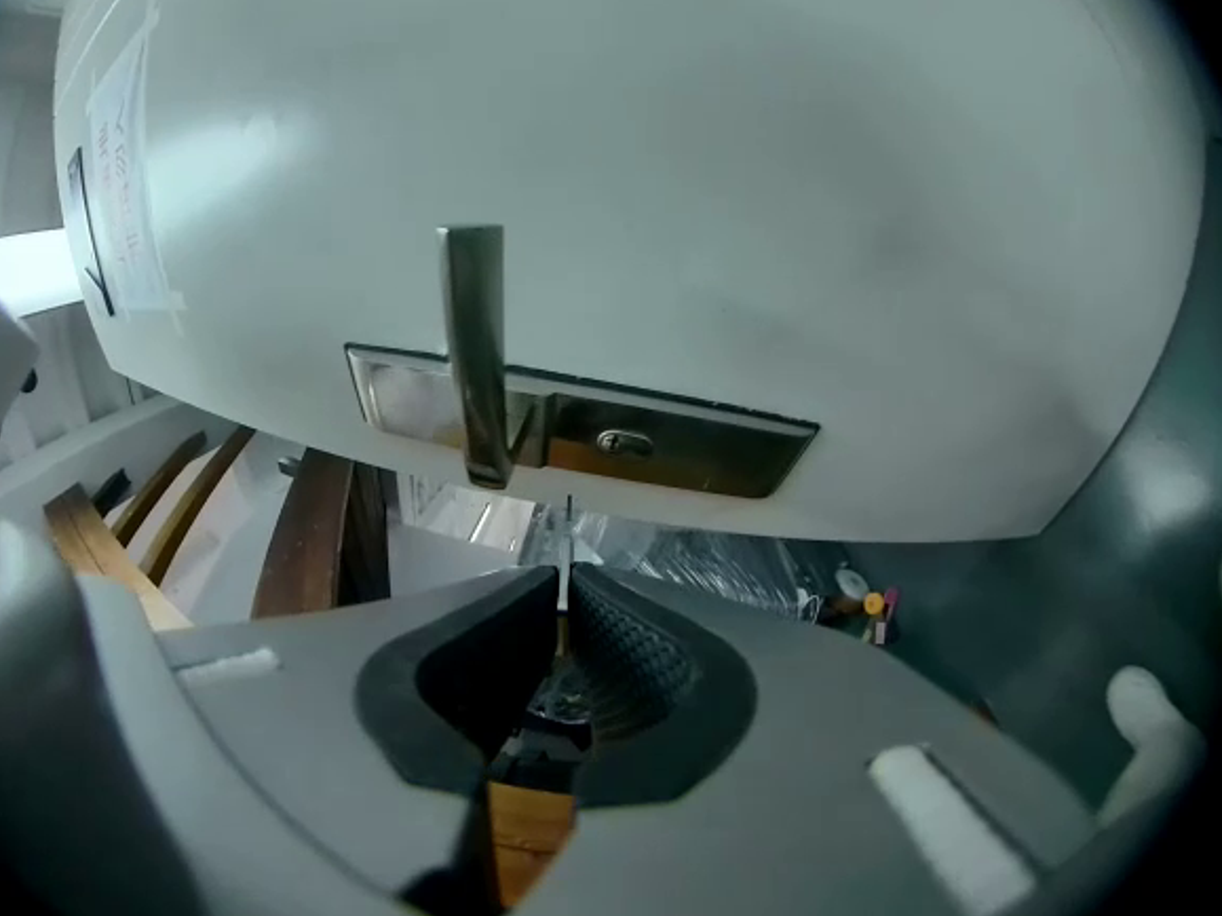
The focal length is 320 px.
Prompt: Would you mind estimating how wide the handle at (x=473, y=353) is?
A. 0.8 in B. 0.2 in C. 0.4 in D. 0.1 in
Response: A

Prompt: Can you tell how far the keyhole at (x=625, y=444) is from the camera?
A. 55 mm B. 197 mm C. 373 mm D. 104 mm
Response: B

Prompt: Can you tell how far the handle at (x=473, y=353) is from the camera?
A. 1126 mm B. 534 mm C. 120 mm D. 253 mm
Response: C

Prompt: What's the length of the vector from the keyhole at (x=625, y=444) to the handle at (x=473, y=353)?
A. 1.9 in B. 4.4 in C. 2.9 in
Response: B

